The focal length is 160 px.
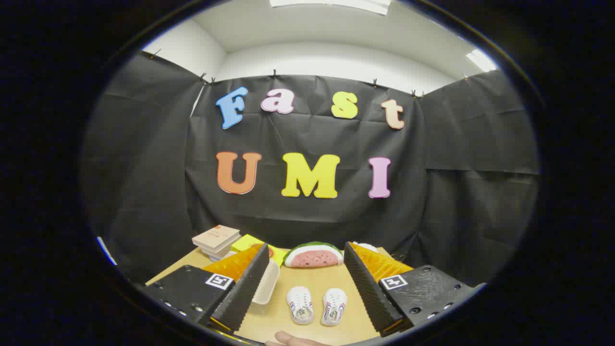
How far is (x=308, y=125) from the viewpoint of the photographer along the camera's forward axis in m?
0.940

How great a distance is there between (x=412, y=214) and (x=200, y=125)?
1736 millimetres

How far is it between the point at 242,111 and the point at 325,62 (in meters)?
0.809

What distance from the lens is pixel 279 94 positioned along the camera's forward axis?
3.085ft

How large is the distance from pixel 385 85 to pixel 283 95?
0.806m

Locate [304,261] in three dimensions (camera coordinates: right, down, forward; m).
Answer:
(-0.036, 0.459, 0.631)

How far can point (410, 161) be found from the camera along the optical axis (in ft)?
2.985

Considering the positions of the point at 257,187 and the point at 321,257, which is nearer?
the point at 321,257

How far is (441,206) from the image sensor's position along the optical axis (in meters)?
0.736

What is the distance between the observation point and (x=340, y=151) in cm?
94.6

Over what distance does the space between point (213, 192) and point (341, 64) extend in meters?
1.486

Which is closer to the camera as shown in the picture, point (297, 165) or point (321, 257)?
point (321, 257)

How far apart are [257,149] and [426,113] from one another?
50.76 inches

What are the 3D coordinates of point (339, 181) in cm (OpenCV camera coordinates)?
(16.8, 3.3, 94.2)

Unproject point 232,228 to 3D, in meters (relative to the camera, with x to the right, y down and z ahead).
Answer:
(-0.474, 0.356, 0.784)

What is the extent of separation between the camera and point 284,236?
0.919 metres

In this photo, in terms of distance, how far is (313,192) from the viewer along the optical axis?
0.938 metres

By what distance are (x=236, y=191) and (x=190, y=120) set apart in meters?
0.770

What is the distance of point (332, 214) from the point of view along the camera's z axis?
93.4 centimetres

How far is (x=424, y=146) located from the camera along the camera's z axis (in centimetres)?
89.2
